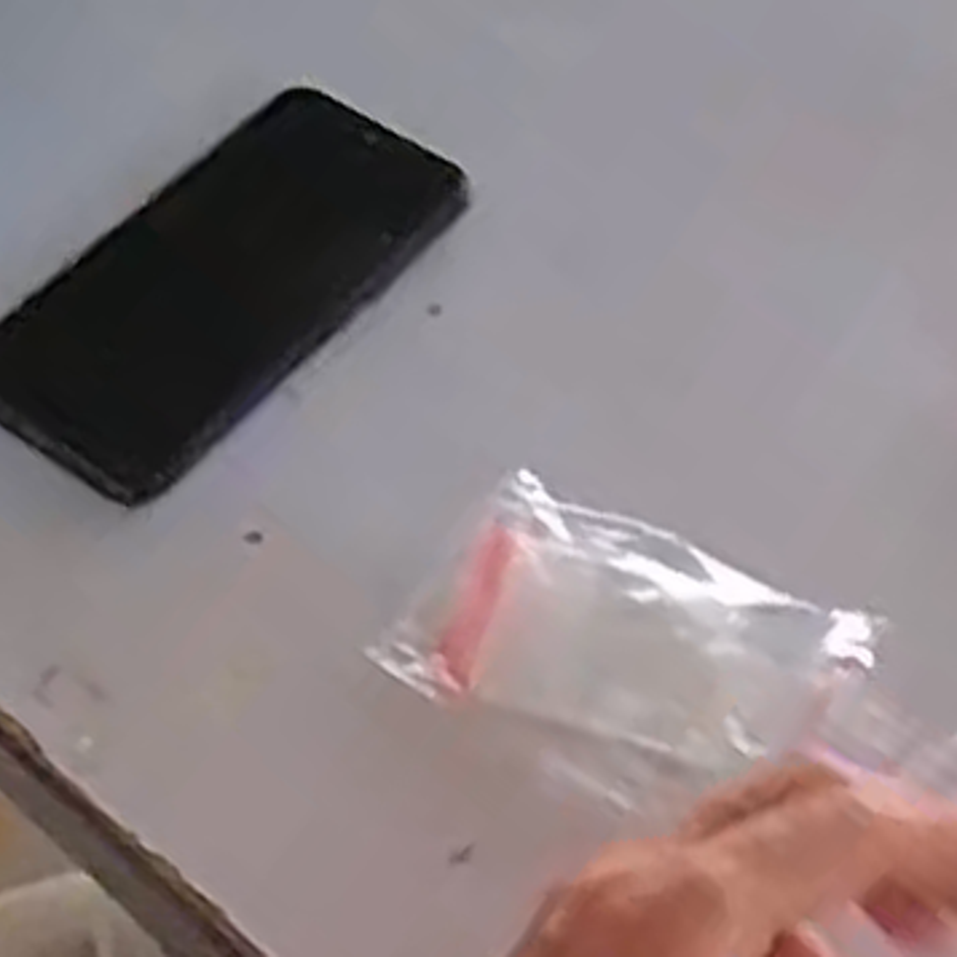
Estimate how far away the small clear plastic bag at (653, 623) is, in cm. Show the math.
Edge pixels: (432, 576), (808, 735)
Real size ≈ 10.4 cm
Apparent size = sqrt((808 - 432)^2 + (735 - 576)^2) = 408 px
Focal length ≈ 1810 px
Depth = focal length * real size / apparent size = 1810 * 10.4 / 408 = 46.1 cm
